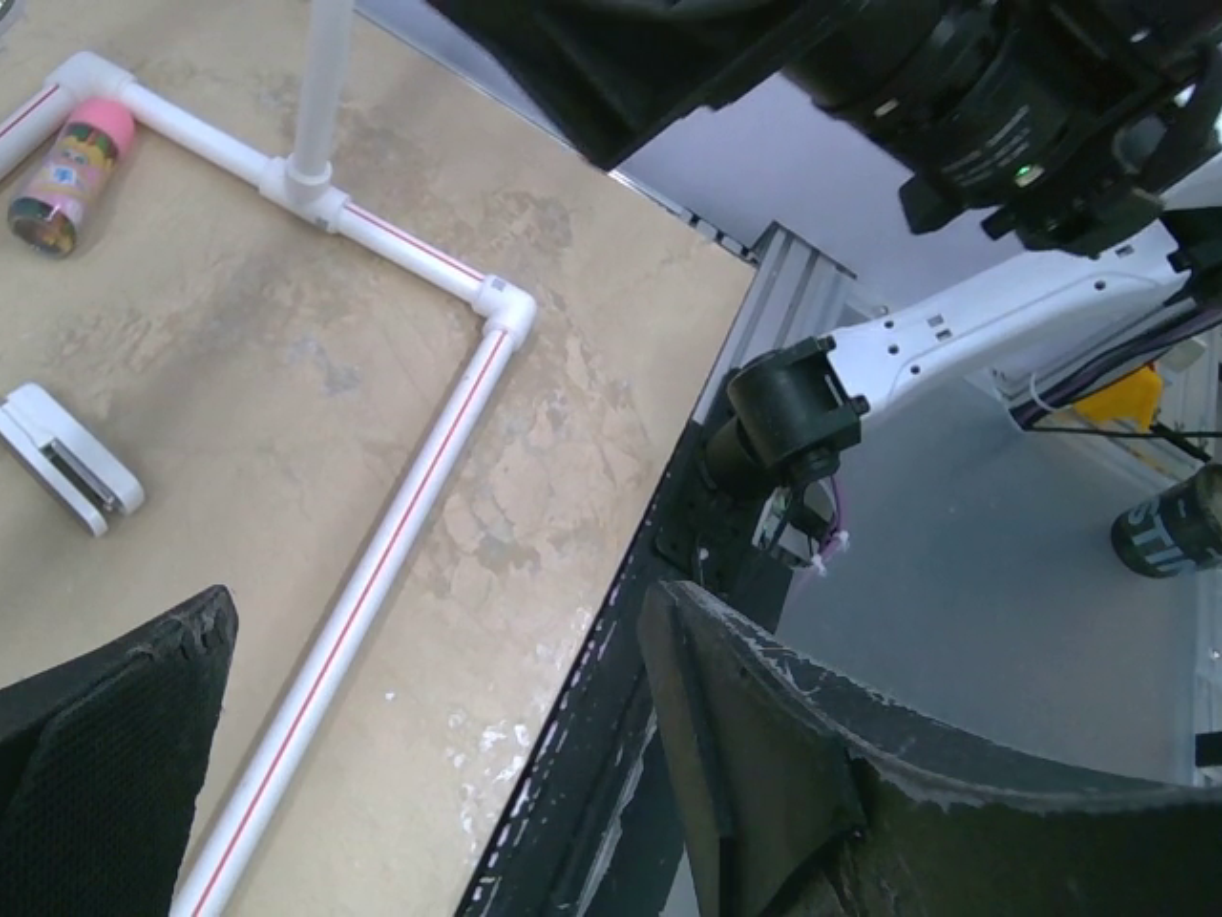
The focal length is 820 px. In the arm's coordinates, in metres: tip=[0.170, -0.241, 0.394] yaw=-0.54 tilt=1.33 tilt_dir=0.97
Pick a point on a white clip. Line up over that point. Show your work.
White clip: pixel (71, 463)
Where the gripper would land: (303, 812)
Offset right in the picture ≈ -0.162 m
Offset up in the picture ≈ 0.189 m
Picture right, in the arm's axes = (cos(yaw), sin(yaw)) = (cos(-0.54), sin(-0.54)) = (0.858, -0.514)
Picture up, in the arm's axes = (-sin(yaw), cos(yaw)) = (0.514, 0.858)
Move = offset right * picture right + offset up * picture up = -0.162 * (0.858, -0.514) + 0.189 * (0.514, 0.858) = (-0.042, 0.245) m
Goal = tip + move = (0.170, -0.241) + (-0.042, 0.245) = (0.128, 0.004) m
Length of the move = sqrt((-0.042)^2 + 0.245^2) = 0.249 m
Lined up before the move (within 0.02 m)? 0.249 >= 0.02, so no
